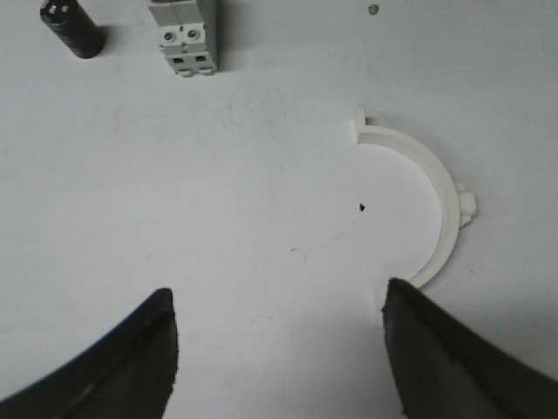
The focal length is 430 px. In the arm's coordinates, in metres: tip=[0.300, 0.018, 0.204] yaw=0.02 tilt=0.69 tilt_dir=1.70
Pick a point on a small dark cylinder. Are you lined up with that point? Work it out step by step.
Small dark cylinder: pixel (64, 17)
Going straight down, the gripper lands at: (310, 333)
Error right in the image ≈ -0.173 m
Error up in the image ≈ 0.230 m
Image right, in the arm's axes = (cos(yaw), sin(yaw)) = (cos(0.02), sin(0.02)) = (1.000, 0.020)
Image up, in the arm's axes = (-sin(yaw), cos(yaw)) = (-0.020, 1.000)
Move = error right · image right + error up · image up = -0.173 · (1.000, 0.020) + 0.230 · (-0.020, 1.000) = (-0.178, 0.227) m
Target = tip + move = (0.300, 0.018) + (-0.178, 0.227) = (0.122, 0.245) m
Length of the move = √((-0.178)² + 0.227²) = 0.288 m
Lined up (within 0.02 m)? 0.288 ≥ 0.02, so no
